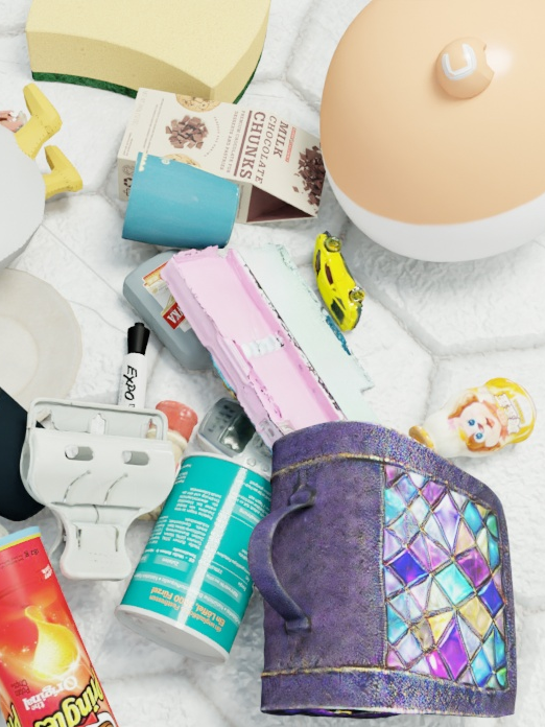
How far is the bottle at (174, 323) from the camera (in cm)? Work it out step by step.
Opposite edges: (171, 250), (217, 375)
True size ≈ 12.8 cm
Size in the image = √((217 - 171)² + (375 - 250)²) = 133 px
Focal length ≈ 960 px
Distance = focal length · true size / size in the image = 960 · 12.8 / 133 = 92.4 cm
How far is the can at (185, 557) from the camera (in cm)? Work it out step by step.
Opposite edges: (247, 467), (167, 647)
True size ≈ 16.4 cm
Size in the image = √((247 - 167)² + (647 - 467)²) = 197 px
Distance = focal length · true size / size in the image = 960 · 16.4 / 197 = 79.9 cm
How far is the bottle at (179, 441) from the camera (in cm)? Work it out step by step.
Opposite edges: (172, 400), (155, 519)
True size ≈ 10.9 cm
Size in the image = √((172 - 155)² + (519 - 400)²) = 120 px
Distance = focal length · true size / size in the image = 960 · 10.9 / 120 = 87.2 cm
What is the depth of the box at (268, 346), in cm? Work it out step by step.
Opposite edges: (162, 269), (371, 421)
True size ≈ 24.0 cm
Size in the image = √((371 - 162)² + (421 - 269)²) = 258 px
Distance = focal length · true size / size in the image = 960 · 24.0 / 258 = 89.3 cm
